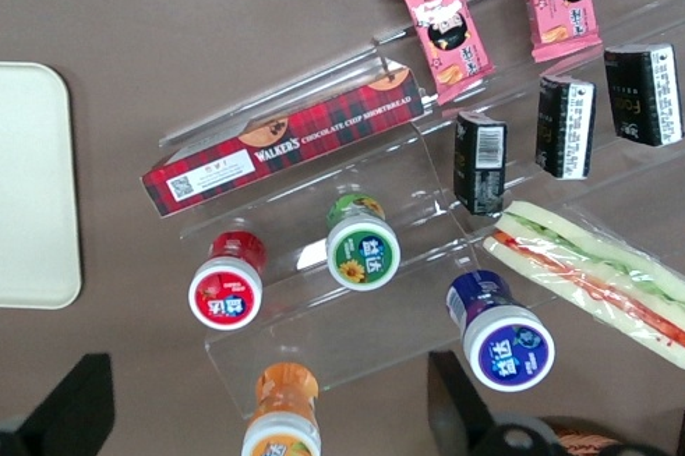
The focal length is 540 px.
**If this picture were rotated 90 degrees counterclockwise, which of the small black packet near x=480, y=137 or the sandwich near x=604, y=276 would be further left?**
the small black packet

**Compared with the spot now at the image centre, does the sandwich near x=604, y=276 slip out of the picture earlier or later when the camera turns left?**
earlier

**After turning the image 90 degrees clockwise, is the small black packet near x=480, y=137 above or below the sandwich near x=604, y=276?**
above

**Which is safer from a crop that removes the bottom part of the photo, the small black packet near x=480, y=137 or the sandwich near x=604, y=276?**
the small black packet

